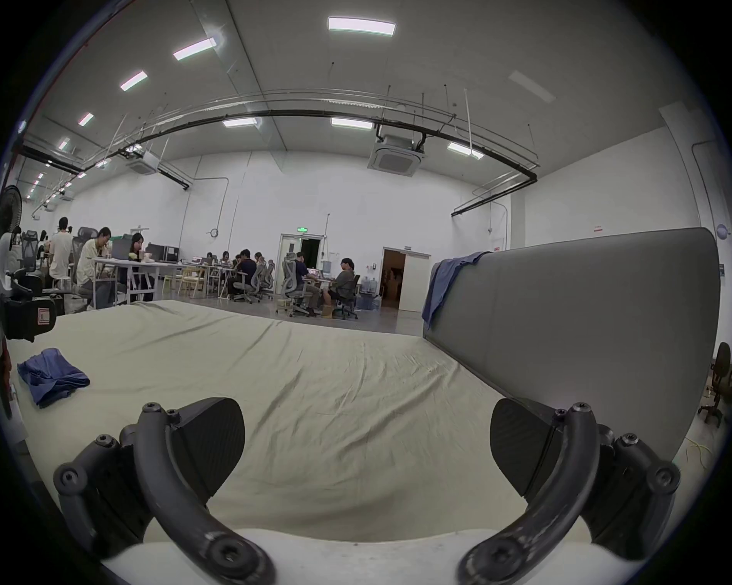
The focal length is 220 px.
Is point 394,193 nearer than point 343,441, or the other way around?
point 343,441

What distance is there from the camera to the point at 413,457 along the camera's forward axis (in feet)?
1.105

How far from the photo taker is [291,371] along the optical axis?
0.655 metres

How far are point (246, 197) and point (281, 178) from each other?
1464mm

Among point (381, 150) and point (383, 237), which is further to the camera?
point (383, 237)

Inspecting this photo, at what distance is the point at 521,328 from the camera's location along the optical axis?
0.567 m

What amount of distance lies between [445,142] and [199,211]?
895.2 centimetres

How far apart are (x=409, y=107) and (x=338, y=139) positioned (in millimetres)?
2919

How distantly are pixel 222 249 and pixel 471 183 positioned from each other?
980.3 cm

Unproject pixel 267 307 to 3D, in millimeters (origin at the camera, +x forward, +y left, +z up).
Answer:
(4454, 2131, -329)

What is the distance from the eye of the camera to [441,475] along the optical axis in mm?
284

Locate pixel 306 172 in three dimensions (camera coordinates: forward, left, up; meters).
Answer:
(6.888, 2.137, 4.280)

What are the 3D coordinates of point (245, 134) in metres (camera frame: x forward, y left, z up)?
(5.440, 4.078, 5.364)

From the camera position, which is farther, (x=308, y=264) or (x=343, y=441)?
(x=308, y=264)

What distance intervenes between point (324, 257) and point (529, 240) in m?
7.255

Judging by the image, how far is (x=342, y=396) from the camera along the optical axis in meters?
0.558

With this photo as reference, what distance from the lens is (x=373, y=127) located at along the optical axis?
17.307 ft

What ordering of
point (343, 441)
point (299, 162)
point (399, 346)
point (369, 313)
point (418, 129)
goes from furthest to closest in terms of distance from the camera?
point (299, 162)
point (369, 313)
point (418, 129)
point (399, 346)
point (343, 441)

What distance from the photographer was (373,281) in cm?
711.6

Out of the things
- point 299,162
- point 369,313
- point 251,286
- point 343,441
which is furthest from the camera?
point 299,162

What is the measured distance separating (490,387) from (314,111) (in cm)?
457.7

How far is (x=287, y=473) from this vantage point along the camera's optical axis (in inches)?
10.19

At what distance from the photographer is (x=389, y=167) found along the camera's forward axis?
4.162m
